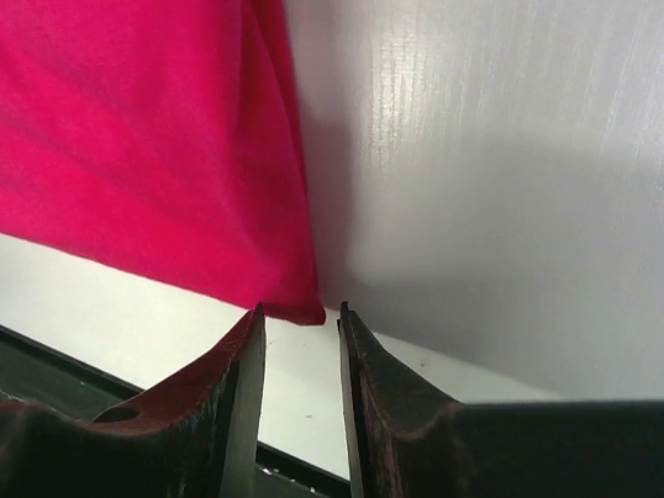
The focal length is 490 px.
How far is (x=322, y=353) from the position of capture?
169mm

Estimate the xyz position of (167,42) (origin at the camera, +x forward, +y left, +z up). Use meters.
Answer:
(0.102, 0.035, 0.044)

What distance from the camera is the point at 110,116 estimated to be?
0.130 metres

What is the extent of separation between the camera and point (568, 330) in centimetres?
12.0

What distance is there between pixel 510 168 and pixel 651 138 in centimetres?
2.6

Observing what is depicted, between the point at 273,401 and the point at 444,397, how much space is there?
0.131 metres

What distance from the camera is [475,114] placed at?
0.103 m

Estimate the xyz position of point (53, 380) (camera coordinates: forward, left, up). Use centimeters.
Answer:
(30.5, 17.9, -8.5)

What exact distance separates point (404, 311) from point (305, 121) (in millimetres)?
60

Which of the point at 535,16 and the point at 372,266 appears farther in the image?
the point at 372,266

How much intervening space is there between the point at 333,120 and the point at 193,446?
0.082 m

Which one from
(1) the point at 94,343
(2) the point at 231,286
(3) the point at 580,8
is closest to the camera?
(3) the point at 580,8

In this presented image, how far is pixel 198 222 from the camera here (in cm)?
14.6

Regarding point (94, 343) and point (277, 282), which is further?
point (94, 343)

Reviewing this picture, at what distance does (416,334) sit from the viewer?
0.144 m

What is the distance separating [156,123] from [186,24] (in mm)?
30

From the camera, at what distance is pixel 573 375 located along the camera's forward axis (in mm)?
126

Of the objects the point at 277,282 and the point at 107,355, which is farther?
the point at 107,355

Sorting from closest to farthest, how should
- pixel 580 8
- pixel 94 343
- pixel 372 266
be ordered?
pixel 580 8 < pixel 372 266 < pixel 94 343

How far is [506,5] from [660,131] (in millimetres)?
37

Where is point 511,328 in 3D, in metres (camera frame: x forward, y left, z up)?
(0.128, -0.047, -0.021)

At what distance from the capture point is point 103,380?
27.4cm

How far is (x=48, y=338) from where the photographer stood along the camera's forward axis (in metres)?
0.276
